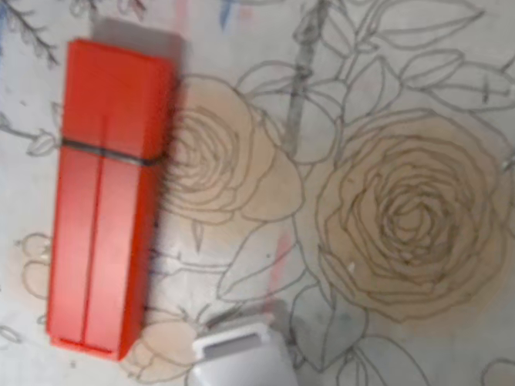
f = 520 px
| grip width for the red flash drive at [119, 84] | 1.7cm |
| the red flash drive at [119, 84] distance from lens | 8.7cm |
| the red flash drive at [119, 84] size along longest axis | 5.4cm |
